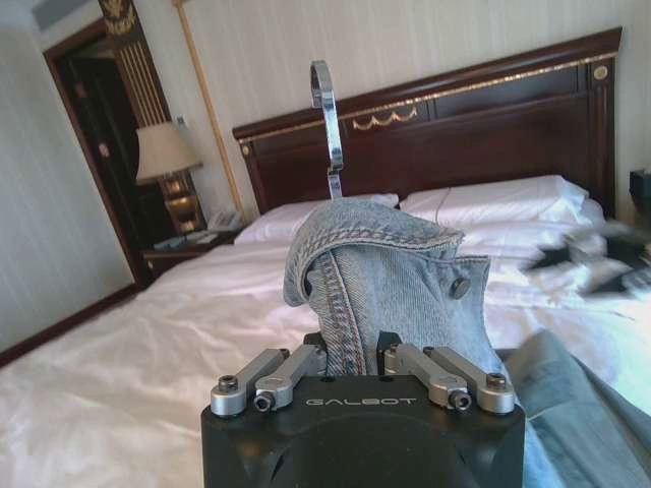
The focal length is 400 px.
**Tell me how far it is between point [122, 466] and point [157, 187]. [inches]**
129.1 inches

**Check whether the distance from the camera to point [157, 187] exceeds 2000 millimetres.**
yes

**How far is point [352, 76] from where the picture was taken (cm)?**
206.9 centimetres

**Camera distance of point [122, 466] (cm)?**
72.9 centimetres

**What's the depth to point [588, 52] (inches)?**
60.6 inches

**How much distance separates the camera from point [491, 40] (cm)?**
172.5 centimetres

